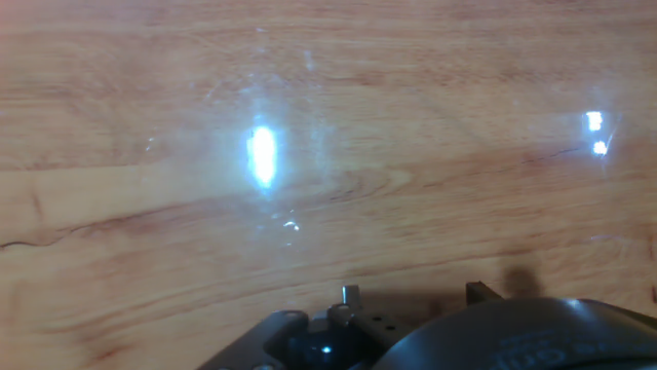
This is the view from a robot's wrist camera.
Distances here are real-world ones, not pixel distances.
The Euclidean distance from the spot at pixel (369, 81) to the spot at pixel (202, 325) measures 22.2 cm.
The Euclidean distance from the spot at pixel (434, 196) to the spot at pixel (301, 288) measures 12.3 cm.
The Euclidean distance from the spot at pixel (65, 51) to the spot at pixel (108, 35) measures 3.4 cm.
The estimated depth of the spot at pixel (434, 196) from the camera is 35.8 cm.
The camera depth at the spot at pixel (369, 81) is 36.1 cm.
Judging by eye, the spot at pixel (301, 288) is 34.8 cm from the camera.
